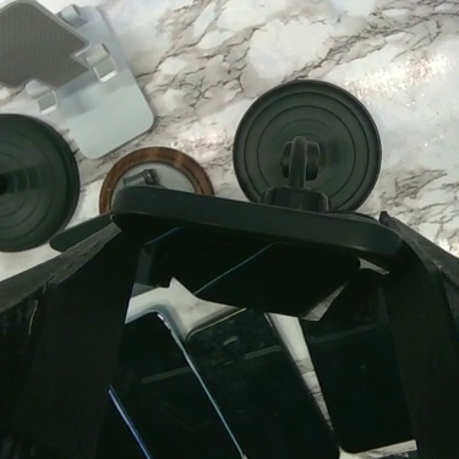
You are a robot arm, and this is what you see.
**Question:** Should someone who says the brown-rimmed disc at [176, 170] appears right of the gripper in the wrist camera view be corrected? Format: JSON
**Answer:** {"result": "yes"}

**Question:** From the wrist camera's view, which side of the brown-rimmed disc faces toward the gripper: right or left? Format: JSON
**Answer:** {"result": "right"}

